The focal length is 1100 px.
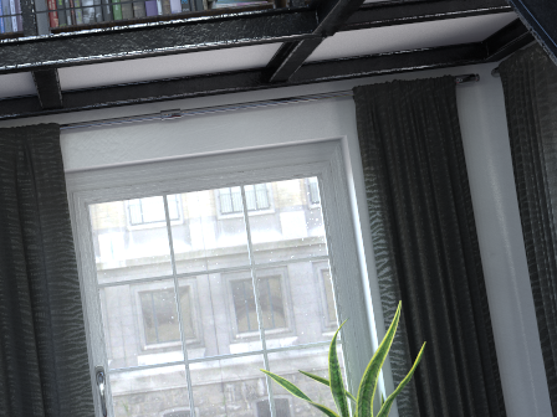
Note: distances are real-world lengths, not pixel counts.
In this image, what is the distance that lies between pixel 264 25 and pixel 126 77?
2.77 feet

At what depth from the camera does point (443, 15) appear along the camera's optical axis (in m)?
3.56

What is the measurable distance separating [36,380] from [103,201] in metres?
0.78

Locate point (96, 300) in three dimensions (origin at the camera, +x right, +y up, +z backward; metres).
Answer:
(-0.72, -0.37, -4.35)

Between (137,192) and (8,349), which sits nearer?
(8,349)

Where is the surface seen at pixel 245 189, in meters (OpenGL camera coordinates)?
(-0.14, 0.08, -4.51)

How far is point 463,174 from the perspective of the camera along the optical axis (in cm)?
442

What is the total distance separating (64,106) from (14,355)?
0.98m

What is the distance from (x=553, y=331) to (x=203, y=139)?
1.48 meters

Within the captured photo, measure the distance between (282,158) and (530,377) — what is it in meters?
1.29

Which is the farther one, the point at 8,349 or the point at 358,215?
the point at 358,215

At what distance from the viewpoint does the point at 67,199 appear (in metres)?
4.20

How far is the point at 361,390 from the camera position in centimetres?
419

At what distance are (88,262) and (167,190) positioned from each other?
428 mm

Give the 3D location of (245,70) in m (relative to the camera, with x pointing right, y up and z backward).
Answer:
(-0.13, 0.54, -4.32)

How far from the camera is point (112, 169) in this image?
14.5ft

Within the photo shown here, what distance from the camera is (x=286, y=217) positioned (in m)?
4.53

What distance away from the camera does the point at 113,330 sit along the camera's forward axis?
4.38 m

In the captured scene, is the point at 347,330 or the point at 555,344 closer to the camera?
the point at 555,344

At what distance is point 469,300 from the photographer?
14.2ft

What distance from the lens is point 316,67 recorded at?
440 cm
